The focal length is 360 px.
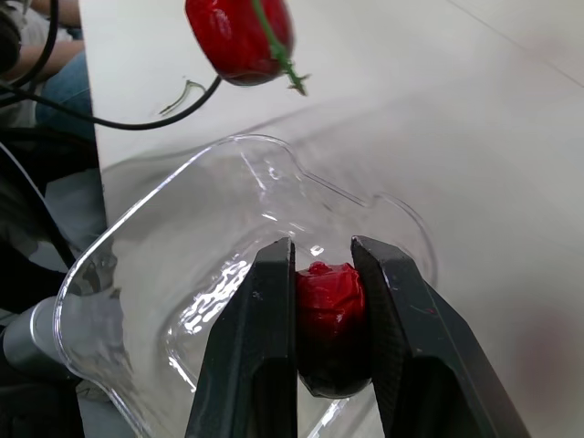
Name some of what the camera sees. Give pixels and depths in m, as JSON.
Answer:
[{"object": "stem", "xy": [275, 46], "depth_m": 0.092}]

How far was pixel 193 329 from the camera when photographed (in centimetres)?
23.5

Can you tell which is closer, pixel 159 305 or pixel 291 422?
pixel 291 422

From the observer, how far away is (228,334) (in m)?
0.063

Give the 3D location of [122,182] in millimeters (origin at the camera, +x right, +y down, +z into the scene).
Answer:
(-153, -31, 319)

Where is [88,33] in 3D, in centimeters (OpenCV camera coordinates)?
(-27.2, -24.5, 47.1)

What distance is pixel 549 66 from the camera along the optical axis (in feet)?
0.952

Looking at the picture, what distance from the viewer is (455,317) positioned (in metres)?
0.064

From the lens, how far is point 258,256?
8.1 centimetres

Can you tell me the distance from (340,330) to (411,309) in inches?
0.62

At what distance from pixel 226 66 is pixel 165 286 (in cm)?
19.9

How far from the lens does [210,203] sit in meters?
0.284

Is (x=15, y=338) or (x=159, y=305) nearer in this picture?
(x=159, y=305)

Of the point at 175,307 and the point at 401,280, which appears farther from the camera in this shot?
the point at 175,307

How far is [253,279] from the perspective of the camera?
0.237ft

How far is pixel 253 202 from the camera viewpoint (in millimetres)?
277

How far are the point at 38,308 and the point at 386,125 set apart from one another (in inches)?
14.88
